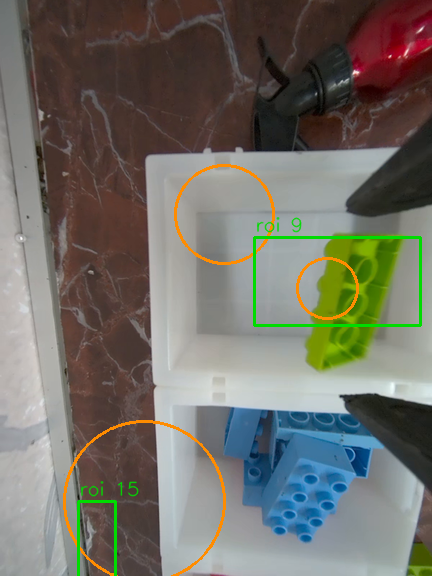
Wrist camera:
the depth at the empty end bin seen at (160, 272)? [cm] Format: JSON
{"estimate_cm": 12.8}
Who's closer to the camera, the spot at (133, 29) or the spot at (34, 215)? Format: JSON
{"estimate": "spot at (133, 29)"}
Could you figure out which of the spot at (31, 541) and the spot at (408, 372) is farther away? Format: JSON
{"estimate": "spot at (31, 541)"}
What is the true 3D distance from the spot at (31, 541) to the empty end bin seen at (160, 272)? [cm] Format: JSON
{"estimate_cm": 32.5}
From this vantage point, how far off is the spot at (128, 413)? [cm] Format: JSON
{"estimate_cm": 22.3}
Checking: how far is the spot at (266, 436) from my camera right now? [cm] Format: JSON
{"estimate_cm": 18.5}
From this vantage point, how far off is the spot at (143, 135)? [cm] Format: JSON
{"estimate_cm": 20.0}
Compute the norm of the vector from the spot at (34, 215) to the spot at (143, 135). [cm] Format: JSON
{"estimate_cm": 11.9}
